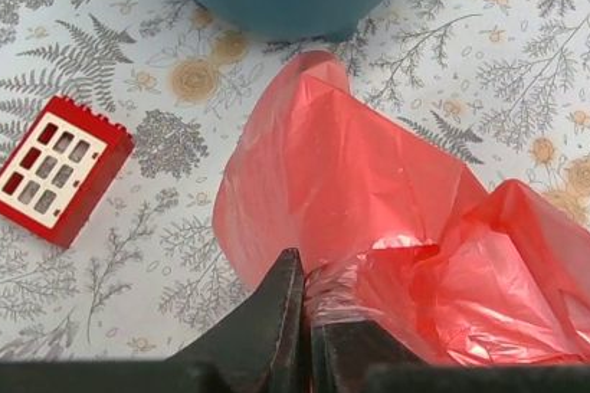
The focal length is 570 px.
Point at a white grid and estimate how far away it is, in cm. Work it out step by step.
Location: (23, 199)
Endpoints: (20, 210), (76, 127)
Span in pixels = sqrt((76 - 20)**2 + (210 - 127)**2) = 100 px
True span ~ 7.2 cm
Distance from the camera = focal length * true span / span in pixels = 570 * 7.2 / 100 = 41.0 cm
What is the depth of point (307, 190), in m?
0.132
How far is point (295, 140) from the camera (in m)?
0.139
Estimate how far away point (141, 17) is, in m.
0.480
